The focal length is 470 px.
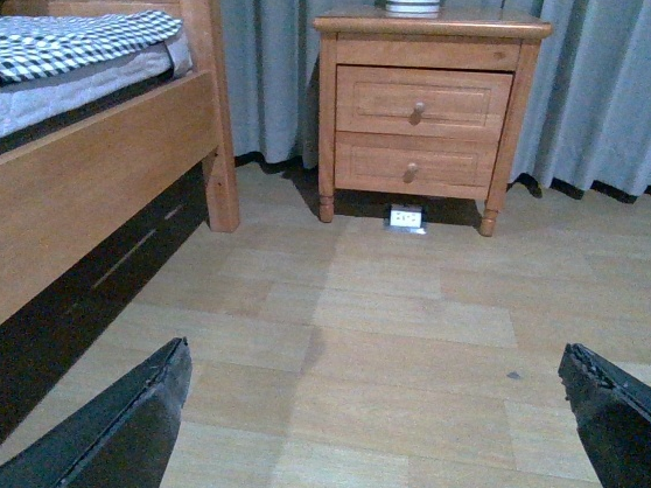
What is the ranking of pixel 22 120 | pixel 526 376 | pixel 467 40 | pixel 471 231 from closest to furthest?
pixel 22 120 → pixel 526 376 → pixel 467 40 → pixel 471 231

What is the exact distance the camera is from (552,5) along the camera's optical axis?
108.6 cm

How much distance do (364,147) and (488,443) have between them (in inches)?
27.15

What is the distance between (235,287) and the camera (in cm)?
100.4

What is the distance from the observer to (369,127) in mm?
1069

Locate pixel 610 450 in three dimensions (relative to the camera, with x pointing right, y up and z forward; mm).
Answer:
(52, -38, 82)

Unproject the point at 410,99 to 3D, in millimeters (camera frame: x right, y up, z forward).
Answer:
(184, 313, 1021)

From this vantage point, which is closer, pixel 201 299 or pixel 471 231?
pixel 201 299

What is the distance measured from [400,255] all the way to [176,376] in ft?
3.442

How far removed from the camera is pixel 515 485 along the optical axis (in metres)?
0.600

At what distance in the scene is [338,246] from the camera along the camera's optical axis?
1.155m

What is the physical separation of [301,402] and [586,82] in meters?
1.083

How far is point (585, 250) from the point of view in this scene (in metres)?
1.139

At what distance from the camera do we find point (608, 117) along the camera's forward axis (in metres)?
1.222

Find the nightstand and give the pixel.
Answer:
(432, 27)

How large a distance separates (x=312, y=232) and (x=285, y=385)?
528 millimetres

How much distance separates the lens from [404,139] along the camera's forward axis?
42.07 inches

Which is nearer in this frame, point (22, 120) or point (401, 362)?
point (22, 120)
